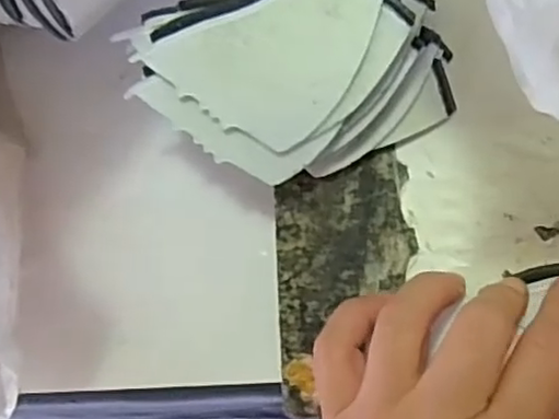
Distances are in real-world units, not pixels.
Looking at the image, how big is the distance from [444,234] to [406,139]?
0.043 m

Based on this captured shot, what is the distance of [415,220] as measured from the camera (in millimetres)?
290

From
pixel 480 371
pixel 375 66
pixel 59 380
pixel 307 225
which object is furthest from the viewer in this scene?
pixel 59 380

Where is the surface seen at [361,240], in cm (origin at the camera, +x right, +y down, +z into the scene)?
(3.6, 1.3, 29.8)

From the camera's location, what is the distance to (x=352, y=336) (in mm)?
268

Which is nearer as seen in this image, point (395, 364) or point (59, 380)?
point (395, 364)

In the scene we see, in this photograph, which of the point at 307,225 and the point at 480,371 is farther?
the point at 307,225

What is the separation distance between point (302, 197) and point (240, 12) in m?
0.079

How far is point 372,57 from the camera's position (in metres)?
0.261

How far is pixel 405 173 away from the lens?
0.954 feet

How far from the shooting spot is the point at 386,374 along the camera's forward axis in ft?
0.784

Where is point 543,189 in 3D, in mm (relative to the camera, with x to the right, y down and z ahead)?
(107, -8, 273)

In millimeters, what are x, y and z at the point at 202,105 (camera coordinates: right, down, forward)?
(-28, -41, 288)

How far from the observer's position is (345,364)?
264mm

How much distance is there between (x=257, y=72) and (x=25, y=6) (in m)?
0.095

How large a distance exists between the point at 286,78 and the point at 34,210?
15.3cm

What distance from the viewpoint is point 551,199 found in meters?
0.272

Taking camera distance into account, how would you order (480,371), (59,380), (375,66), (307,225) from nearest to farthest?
(480,371), (375,66), (307,225), (59,380)

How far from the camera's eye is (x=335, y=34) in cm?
26.3

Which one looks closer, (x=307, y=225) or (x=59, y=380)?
(x=307, y=225)

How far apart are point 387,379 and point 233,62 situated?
5.29 inches

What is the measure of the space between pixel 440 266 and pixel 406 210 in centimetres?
2.7

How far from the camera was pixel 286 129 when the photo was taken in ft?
0.909
